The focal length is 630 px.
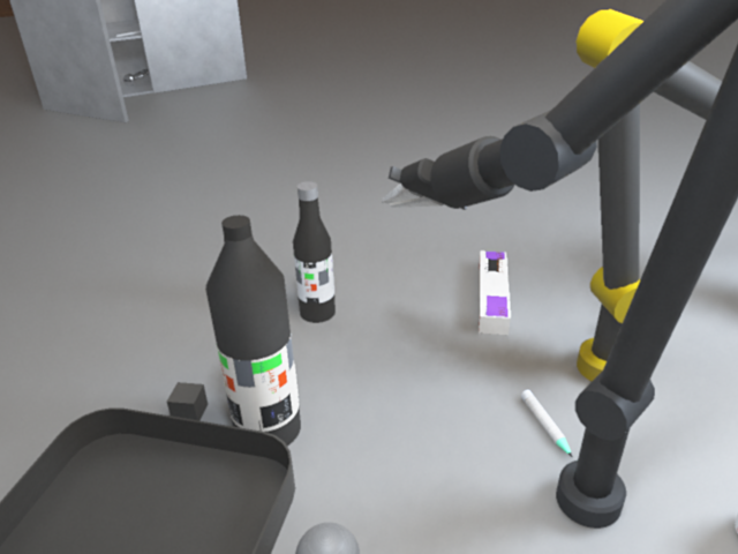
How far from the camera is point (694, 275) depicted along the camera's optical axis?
0.516 metres

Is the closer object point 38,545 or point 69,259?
point 38,545

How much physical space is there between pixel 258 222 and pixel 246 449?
632 millimetres

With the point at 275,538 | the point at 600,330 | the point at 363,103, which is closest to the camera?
the point at 275,538

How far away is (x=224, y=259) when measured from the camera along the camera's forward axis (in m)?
0.684

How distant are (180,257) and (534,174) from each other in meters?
0.860

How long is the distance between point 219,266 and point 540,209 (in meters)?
0.865

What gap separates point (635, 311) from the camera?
1.841 feet

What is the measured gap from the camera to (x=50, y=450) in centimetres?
76.9

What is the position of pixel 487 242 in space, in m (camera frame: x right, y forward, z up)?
(0.234, 1.242, 0.068)

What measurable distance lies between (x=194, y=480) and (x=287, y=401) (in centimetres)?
14.6

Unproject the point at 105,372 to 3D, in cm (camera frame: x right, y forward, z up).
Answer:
(-39.0, 95.0, -14.1)

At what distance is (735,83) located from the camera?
0.430 m

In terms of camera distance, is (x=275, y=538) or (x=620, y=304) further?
(x=620, y=304)

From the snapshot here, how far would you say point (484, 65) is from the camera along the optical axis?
7.643 ft

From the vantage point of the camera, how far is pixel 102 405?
2.924 feet

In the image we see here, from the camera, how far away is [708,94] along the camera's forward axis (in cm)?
71.5
